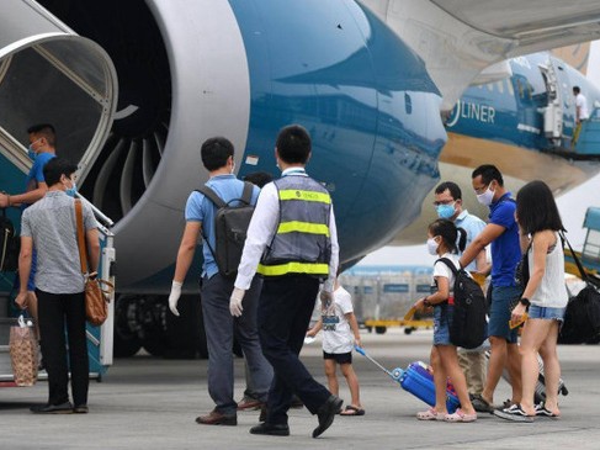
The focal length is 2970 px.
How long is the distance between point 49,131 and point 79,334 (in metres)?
2.47

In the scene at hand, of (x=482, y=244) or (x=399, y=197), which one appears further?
(x=399, y=197)

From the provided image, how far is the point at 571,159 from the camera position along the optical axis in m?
50.1

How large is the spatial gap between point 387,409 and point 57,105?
4.79 metres

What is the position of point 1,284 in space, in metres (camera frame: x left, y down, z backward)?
(2.16, 0.43, -21.51)

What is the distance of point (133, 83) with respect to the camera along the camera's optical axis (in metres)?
24.5

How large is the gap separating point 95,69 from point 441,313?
4.55 metres

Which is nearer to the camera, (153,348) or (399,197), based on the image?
(399,197)

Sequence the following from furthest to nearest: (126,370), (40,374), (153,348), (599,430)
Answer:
(153,348), (126,370), (40,374), (599,430)

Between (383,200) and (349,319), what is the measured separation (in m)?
6.77

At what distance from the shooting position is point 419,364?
19.4 meters

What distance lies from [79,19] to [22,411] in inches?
284

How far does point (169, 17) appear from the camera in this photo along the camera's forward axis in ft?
72.3

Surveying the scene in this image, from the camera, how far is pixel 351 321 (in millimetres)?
19404

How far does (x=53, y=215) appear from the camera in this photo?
717 inches

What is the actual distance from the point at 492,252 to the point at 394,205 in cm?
737

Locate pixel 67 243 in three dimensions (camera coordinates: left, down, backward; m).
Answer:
(1.42, 0.11, -18.18)

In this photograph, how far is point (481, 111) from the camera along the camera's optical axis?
42.8m

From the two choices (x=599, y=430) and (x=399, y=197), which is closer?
(x=599, y=430)

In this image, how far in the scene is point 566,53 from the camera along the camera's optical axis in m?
60.3

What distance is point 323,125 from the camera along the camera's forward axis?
78.8 feet

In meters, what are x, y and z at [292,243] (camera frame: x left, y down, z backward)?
(0.04, 0.10, -15.43)

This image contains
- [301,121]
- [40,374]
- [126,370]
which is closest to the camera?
[40,374]
